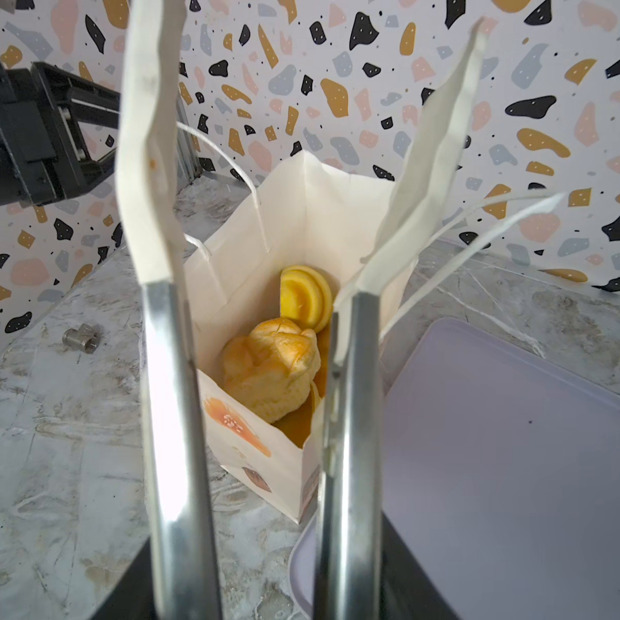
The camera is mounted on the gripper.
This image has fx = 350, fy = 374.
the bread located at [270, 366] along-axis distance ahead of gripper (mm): 163
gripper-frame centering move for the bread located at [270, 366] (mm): 1 to the right / 74 down
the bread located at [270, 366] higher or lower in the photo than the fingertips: higher
